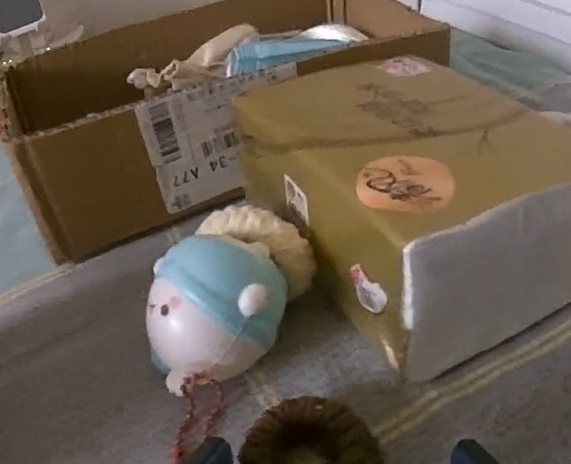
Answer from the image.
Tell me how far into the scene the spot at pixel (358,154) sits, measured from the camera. That's 18.7 cm.
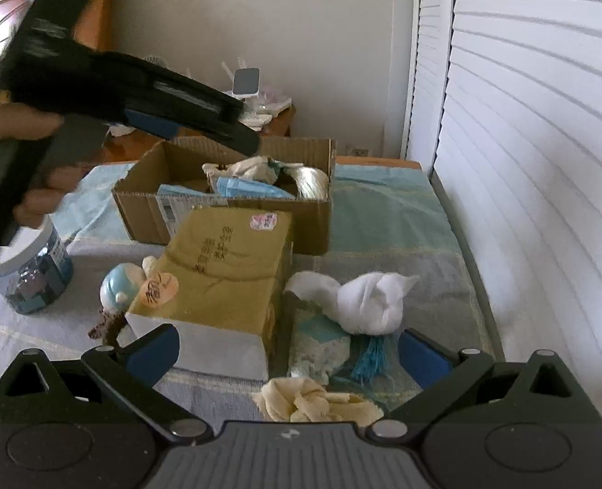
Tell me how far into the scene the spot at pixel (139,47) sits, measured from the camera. That's 86.4 cm.
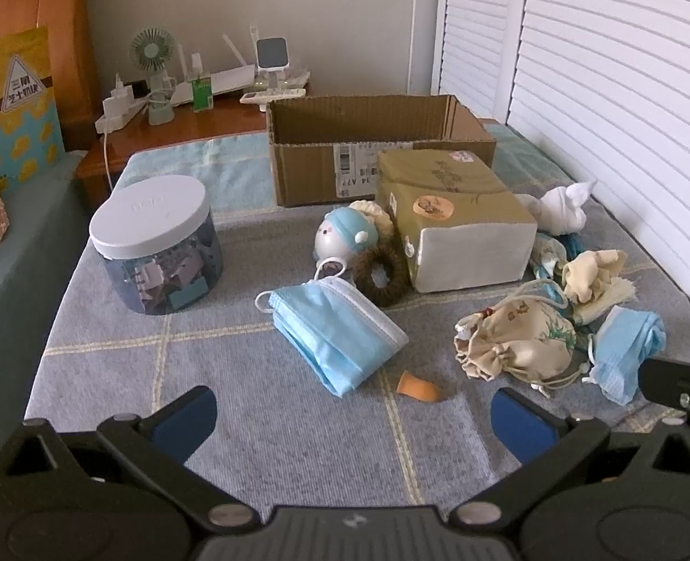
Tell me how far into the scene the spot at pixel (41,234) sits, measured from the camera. That's 57.4 cm.
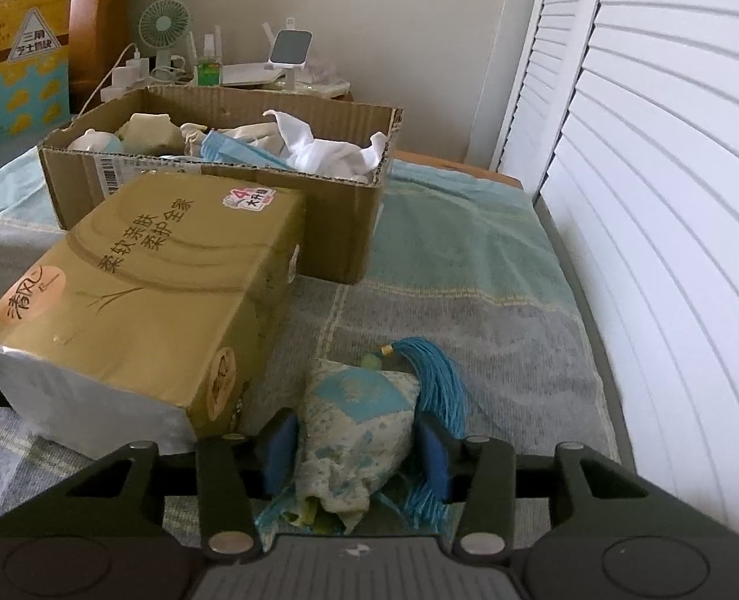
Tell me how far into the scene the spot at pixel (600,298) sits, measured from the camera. That's 26.6 cm.
